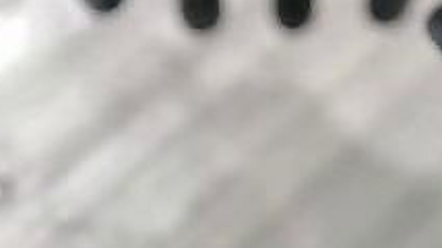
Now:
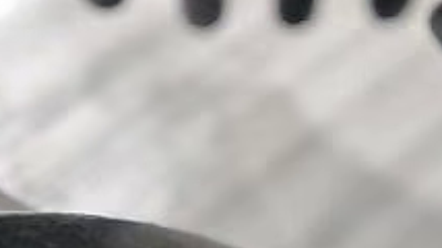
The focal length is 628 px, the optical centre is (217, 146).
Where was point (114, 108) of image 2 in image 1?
[132, 150]
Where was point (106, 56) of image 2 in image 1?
[119, 98]
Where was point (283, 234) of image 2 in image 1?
out of view
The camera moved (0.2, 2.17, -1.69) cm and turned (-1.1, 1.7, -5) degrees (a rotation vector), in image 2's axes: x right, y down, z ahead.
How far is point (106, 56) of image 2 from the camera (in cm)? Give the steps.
In image 1: (119, 98)
Lens distortion: small
With the camera's turn undone = (119, 98) rotated by (1.1, -1.7, 5) degrees = (105, 76)
Parallax in y = 76 - 56 = 20 px
Pixels from centre = 76 - 146 = -70 px
Depth = (focal length × move down - pixels from centre × move ahead) / parallax = (628 × 2.17 - (-70) × (-1.69)) / 20 = (1362.76 - 118.3) / 20 = 1244.46 / 20 = 62.2 cm
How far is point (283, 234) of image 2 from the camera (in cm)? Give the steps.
In image 1: out of view, so can't triangulate
Depth ≈ 60.1 cm
